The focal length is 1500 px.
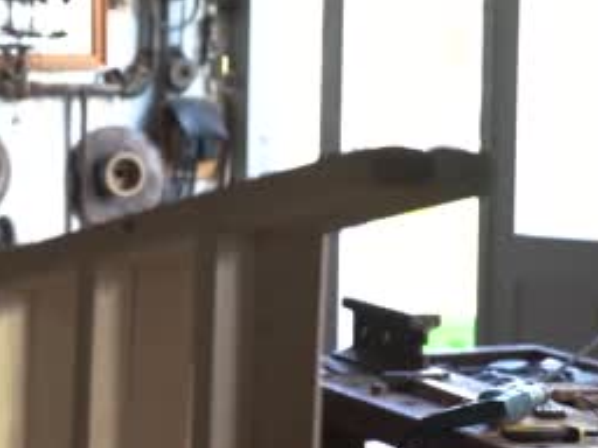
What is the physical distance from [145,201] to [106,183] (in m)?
0.19

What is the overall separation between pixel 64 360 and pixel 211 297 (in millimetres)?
308

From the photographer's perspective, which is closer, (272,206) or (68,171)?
(272,206)

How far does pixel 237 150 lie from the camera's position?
630 centimetres

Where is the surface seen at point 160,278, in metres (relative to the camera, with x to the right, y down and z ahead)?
(-0.12, 0.05, 1.25)

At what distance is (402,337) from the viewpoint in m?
2.89

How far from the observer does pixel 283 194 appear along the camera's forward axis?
1026mm

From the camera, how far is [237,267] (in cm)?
112

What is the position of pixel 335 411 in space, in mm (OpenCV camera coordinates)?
(62, 327, 2647)

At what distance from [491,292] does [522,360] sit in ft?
6.27

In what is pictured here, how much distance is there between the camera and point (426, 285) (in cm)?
564

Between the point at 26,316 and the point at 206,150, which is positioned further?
the point at 206,150

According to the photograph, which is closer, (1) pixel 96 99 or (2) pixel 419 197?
(2) pixel 419 197

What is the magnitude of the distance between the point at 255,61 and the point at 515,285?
71.8 inches

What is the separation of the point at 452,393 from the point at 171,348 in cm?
139

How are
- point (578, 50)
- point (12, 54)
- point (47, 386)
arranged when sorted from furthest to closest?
point (12, 54)
point (578, 50)
point (47, 386)

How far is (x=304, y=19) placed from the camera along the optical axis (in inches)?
245

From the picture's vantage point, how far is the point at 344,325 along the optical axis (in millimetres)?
5868

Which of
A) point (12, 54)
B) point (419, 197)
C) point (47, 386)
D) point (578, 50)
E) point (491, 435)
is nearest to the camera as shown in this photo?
point (419, 197)

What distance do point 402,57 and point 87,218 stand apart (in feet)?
4.72

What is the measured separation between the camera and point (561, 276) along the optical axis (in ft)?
15.4

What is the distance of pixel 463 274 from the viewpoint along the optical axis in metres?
5.26

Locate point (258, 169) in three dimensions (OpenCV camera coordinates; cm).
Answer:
(-17, -23, 626)
